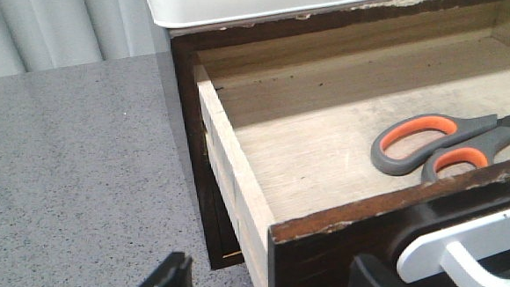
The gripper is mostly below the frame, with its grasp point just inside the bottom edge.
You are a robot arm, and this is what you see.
gripper lateral delta to the scissors: 14 cm to the right
the scissors ahead of fingertips along the tool axis: 18 cm
